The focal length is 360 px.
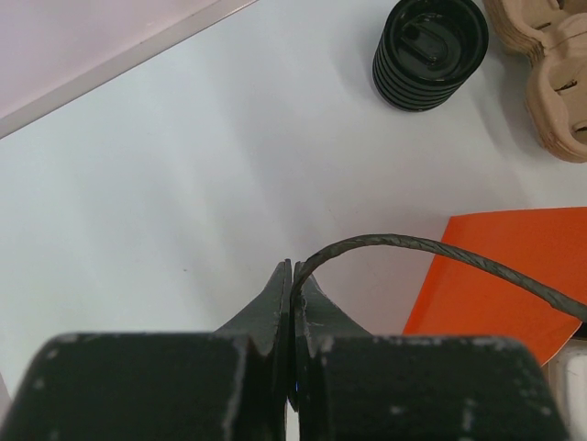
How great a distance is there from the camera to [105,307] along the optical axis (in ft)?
1.33

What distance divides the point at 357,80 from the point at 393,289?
8.99 inches

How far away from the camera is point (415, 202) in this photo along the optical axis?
0.38 meters

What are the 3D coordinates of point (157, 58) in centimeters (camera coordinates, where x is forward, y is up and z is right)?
(41.0, 19.0, -16.1)

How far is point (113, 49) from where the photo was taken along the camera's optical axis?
414mm

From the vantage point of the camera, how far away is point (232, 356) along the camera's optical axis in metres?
0.03

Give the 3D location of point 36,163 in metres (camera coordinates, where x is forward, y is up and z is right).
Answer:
(0.419, 0.071, -0.308)

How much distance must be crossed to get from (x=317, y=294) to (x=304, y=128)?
12.36 inches

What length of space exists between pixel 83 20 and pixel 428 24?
345mm

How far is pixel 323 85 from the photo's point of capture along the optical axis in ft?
1.28

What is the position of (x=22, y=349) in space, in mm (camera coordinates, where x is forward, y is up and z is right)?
(413, -147, -319)

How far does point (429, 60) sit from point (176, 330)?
1.236 feet

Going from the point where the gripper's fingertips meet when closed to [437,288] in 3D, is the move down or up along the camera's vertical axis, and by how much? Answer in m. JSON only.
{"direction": "down", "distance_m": 0.046}

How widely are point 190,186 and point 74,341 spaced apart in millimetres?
383

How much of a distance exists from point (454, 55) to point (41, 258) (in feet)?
1.61

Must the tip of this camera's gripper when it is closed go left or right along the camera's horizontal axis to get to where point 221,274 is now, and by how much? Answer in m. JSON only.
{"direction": "left", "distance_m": 0.081}

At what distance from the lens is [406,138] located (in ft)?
1.25

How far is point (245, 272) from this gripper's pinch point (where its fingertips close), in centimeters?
25.1

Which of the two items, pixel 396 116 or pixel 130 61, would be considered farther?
pixel 130 61

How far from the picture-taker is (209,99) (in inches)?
15.84

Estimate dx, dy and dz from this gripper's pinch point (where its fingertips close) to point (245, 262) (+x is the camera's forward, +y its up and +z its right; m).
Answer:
(0.243, -0.025, -0.054)

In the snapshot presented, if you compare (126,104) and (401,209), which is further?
(126,104)

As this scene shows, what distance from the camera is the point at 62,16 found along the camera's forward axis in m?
0.35

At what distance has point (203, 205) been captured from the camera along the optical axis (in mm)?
399
